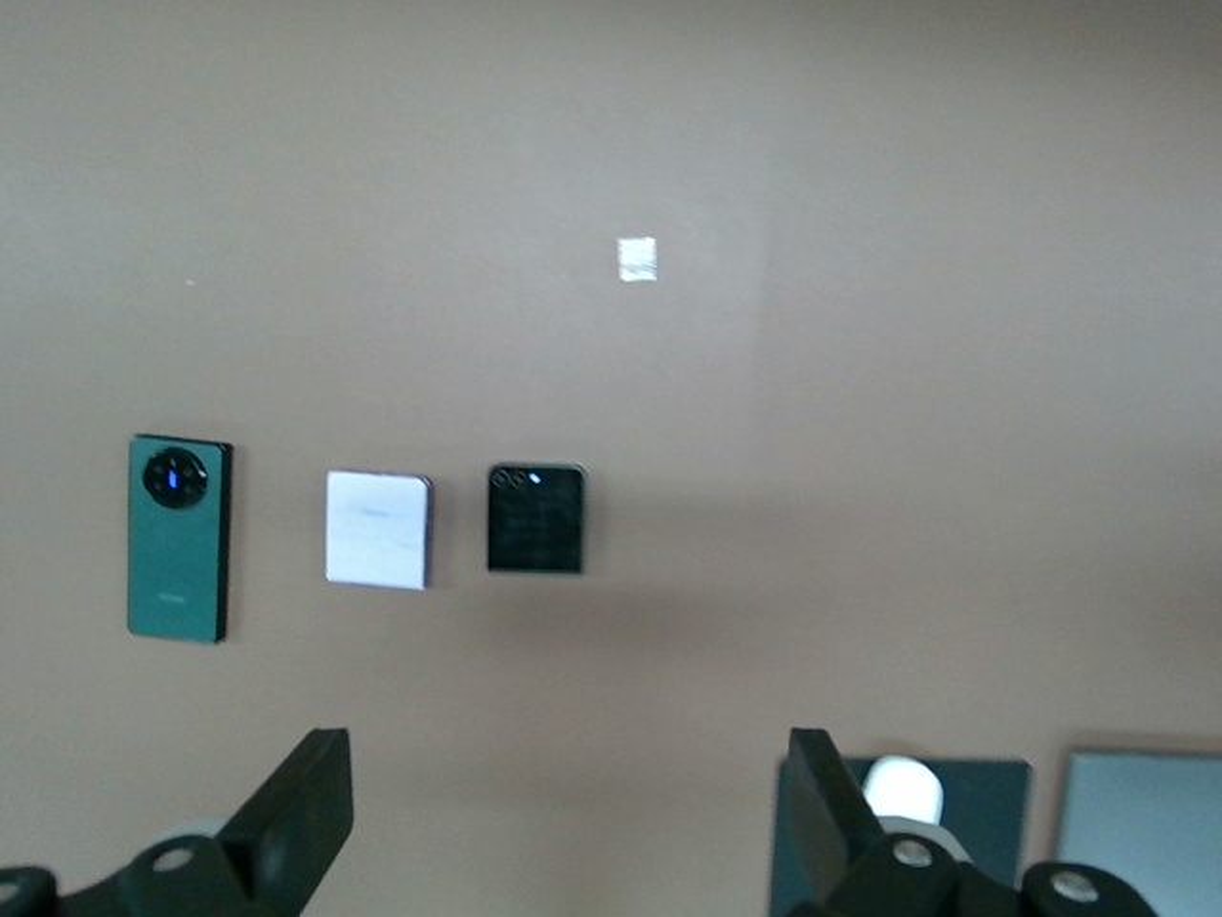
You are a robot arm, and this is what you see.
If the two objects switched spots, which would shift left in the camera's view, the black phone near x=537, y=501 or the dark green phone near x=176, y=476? the black phone
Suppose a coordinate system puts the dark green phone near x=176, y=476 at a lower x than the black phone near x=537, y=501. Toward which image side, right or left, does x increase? right
